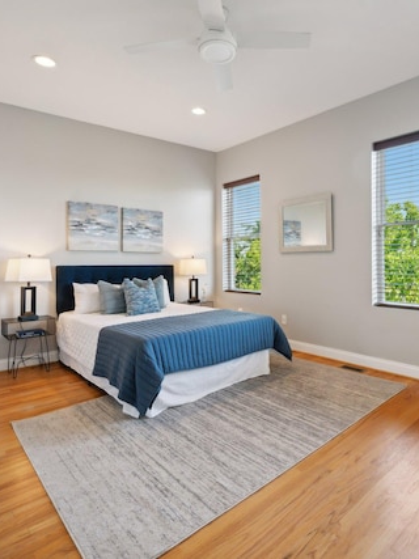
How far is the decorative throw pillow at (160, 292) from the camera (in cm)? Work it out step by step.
Edges: (158, 276), (167, 306)
Real size ≈ 38.2 cm
Apparent size = √((167 − 158)² + (306 − 276)²) = 31 px
Focal length ≈ 360 px
Depth = focal length × real size ÷ apparent size = 360 × 38.2 ÷ 31 = 443.6 cm
